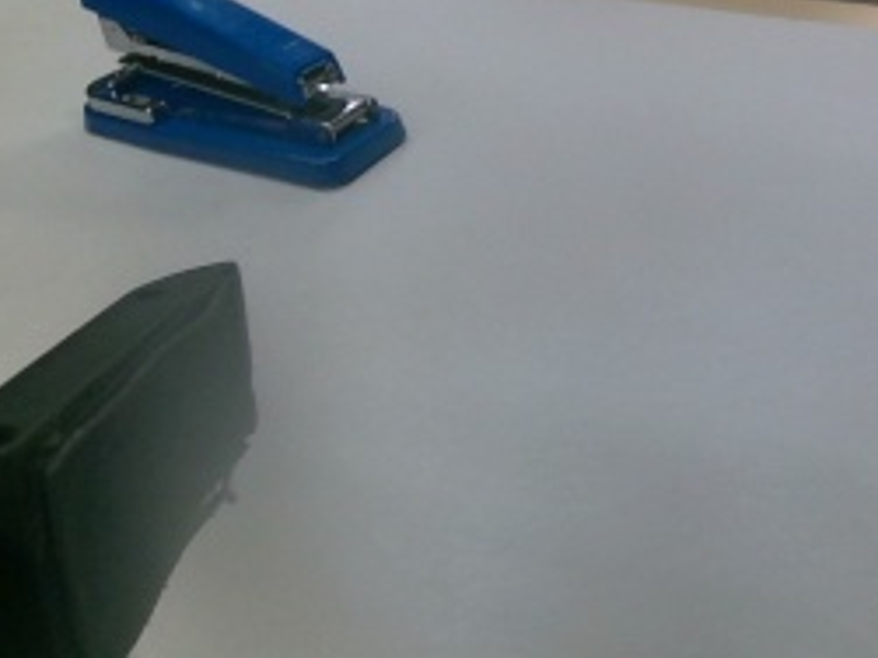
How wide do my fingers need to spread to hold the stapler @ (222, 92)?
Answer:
I'd say 0.058 m.
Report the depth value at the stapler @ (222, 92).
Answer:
Around 0.283 m.
